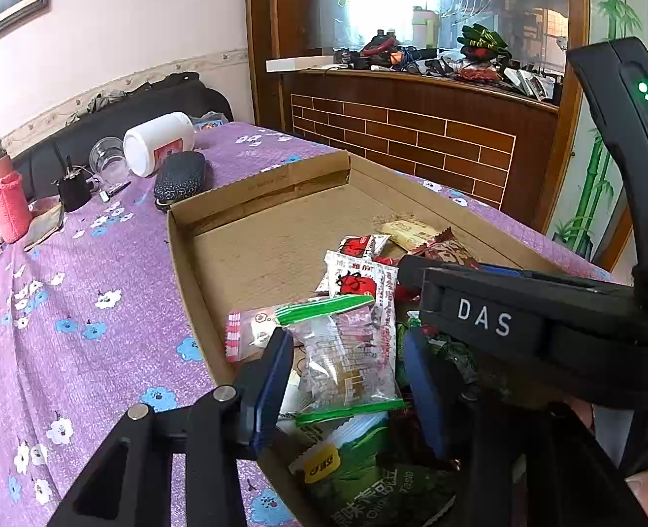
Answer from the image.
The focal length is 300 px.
### So how far away from us is pixel x=162, y=313 in this picture?
8 inches

### Report the depth value at pixel x=243, y=223.
11 inches

### How much further away from here is pixel x=229, y=192 than pixel x=397, y=274?
4 inches

### Find the depth of pixel x=499, y=212.
11 inches

### In three-dimensional space, how far apart are pixel x=499, y=212 and pixel x=397, y=274?
7 inches

### What's the camera depth reading for pixel x=309, y=229?
11 inches

